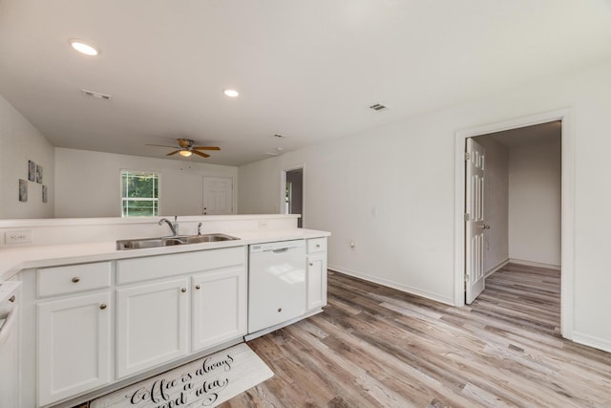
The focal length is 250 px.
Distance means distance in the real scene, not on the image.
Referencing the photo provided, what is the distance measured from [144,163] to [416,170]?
617 cm

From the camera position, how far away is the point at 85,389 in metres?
1.50

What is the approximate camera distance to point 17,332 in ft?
4.10

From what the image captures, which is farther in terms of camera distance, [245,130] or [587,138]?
[245,130]

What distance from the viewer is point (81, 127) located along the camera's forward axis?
12.3 feet

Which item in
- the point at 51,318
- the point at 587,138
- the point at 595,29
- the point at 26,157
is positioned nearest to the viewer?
the point at 51,318

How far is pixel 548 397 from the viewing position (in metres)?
1.56

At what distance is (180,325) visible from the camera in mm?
1818

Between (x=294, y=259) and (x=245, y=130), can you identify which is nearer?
(x=294, y=259)

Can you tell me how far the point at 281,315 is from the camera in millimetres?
2395

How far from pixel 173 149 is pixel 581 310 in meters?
6.59

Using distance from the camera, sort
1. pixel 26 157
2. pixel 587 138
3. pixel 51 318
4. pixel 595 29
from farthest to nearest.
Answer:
1. pixel 26 157
2. pixel 587 138
3. pixel 595 29
4. pixel 51 318

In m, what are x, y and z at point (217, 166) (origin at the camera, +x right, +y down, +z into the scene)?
(-2.61, -1.10, 7.30)

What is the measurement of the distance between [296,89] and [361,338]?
2470 mm

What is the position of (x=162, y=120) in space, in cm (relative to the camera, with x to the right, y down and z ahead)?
(-201, -117, 348)

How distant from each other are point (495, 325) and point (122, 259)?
330cm

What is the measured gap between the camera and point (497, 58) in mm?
1985

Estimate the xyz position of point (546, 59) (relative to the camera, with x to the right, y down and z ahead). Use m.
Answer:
(1.96, -1.17, 2.01)

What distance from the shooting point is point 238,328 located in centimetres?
212

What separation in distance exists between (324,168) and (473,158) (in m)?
2.39

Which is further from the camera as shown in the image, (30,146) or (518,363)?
(30,146)

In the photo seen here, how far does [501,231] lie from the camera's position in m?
4.80

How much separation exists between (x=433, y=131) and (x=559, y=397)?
2627mm
